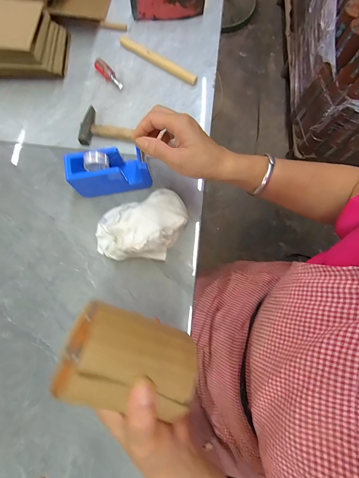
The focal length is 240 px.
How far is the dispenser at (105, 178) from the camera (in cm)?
38.6
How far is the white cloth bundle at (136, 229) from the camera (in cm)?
39.3
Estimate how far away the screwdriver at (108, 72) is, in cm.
46.9
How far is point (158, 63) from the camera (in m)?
0.466
